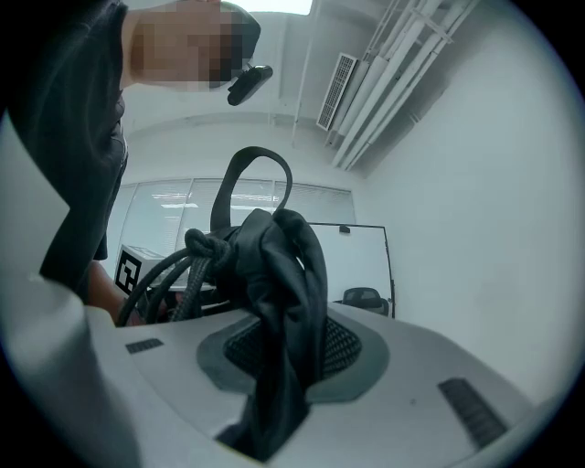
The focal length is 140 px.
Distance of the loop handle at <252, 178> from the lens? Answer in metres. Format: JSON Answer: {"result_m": 1.70}
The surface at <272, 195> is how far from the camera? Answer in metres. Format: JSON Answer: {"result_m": 1.70}
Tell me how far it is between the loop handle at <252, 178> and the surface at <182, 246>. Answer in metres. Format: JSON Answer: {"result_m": 1.20}
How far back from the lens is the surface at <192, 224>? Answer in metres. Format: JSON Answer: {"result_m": 1.43}
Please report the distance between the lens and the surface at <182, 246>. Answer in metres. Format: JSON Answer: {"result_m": 1.33}
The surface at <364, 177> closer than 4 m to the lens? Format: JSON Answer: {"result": true}
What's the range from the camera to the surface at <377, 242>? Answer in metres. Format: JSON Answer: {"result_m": 1.34}
